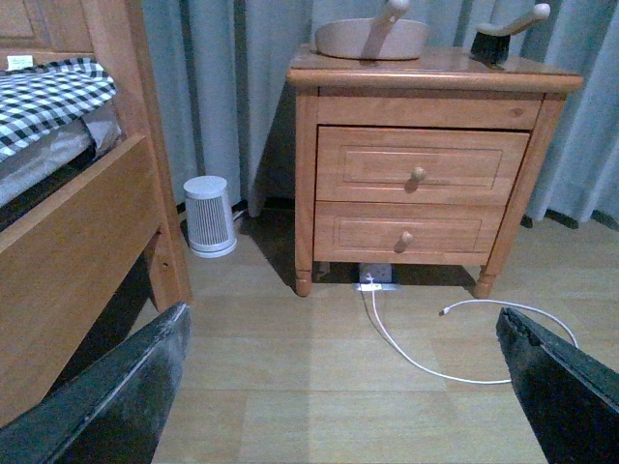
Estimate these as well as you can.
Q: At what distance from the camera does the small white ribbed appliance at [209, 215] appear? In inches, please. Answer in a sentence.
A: From where the picture was taken, the small white ribbed appliance at [209, 215] is about 37.8 inches away.
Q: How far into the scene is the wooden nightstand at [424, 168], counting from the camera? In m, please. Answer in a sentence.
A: Looking through the camera, the wooden nightstand at [424, 168] is about 0.716 metres away.
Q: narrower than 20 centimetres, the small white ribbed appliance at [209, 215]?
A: yes
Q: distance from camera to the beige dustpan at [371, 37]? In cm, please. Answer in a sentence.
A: Relative to the camera, the beige dustpan at [371, 37] sits at a depth of 66.9 centimetres.
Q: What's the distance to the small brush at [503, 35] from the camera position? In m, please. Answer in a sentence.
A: The small brush at [503, 35] lies at roughly 0.693 metres from the camera.
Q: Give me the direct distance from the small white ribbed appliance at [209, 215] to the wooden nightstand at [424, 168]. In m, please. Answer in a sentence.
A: Measured point to point, the small white ribbed appliance at [209, 215] and the wooden nightstand at [424, 168] are 0.527 metres apart.
